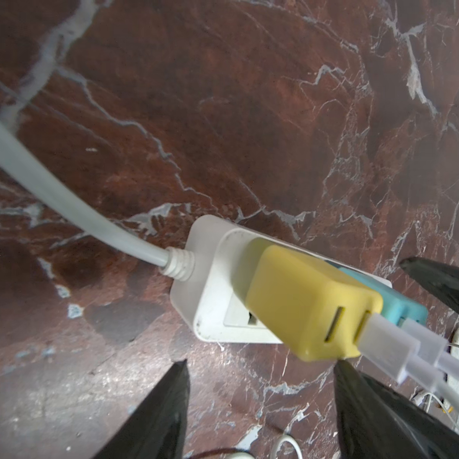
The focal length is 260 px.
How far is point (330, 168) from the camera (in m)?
0.18
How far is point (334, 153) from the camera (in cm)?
17.9
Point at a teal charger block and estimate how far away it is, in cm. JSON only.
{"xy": [401, 308], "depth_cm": 11.0}
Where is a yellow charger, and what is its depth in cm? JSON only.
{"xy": [314, 305], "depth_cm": 7.8}
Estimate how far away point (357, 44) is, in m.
0.17
